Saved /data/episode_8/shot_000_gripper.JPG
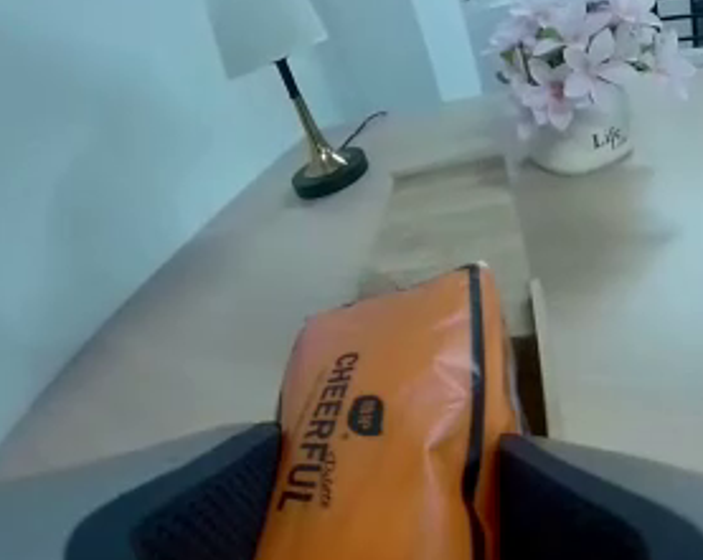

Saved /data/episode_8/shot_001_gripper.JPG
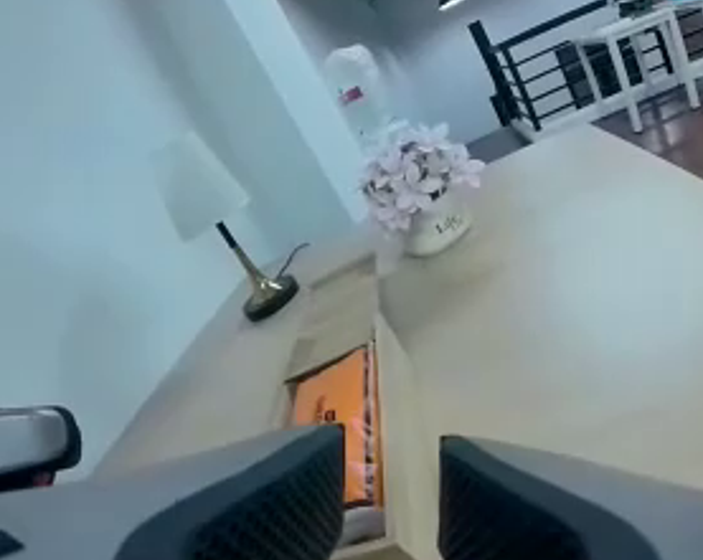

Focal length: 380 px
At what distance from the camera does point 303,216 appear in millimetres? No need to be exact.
1367

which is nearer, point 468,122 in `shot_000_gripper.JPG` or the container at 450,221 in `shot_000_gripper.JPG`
container at 450,221 in `shot_000_gripper.JPG`

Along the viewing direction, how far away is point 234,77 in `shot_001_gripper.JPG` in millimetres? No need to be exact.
1168

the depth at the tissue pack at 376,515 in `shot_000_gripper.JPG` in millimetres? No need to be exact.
79

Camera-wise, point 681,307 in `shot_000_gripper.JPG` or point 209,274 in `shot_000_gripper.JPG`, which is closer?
point 681,307 in `shot_000_gripper.JPG`

